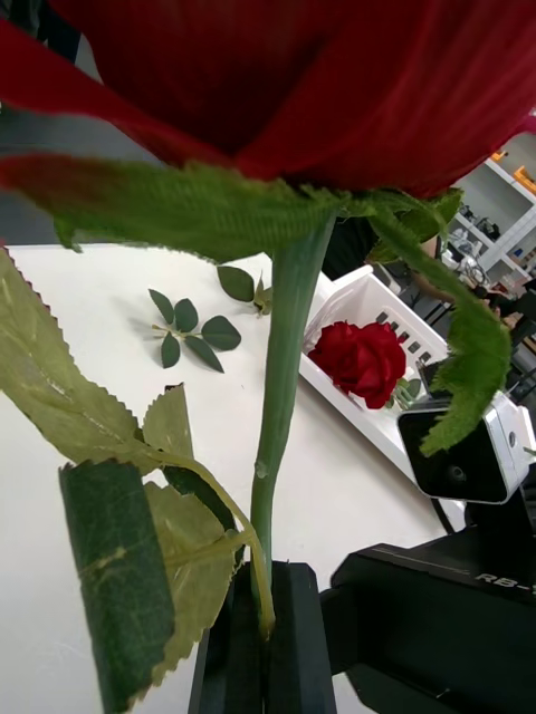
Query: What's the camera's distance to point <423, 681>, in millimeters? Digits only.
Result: 167
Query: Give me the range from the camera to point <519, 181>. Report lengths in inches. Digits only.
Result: 172.6
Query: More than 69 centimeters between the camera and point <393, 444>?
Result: no
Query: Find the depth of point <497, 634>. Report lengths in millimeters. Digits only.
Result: 149
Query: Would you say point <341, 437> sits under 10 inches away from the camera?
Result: no
